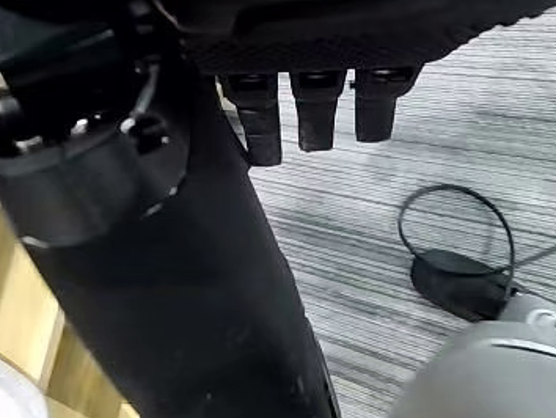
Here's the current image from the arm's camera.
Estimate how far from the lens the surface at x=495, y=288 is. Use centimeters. 57.3 cm
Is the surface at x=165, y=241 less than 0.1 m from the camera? yes
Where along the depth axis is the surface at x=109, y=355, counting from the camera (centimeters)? 7.9 cm
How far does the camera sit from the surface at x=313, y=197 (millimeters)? 656 mm
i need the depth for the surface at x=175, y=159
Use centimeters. 6.7 cm
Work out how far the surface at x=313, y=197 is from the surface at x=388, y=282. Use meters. 0.150 m
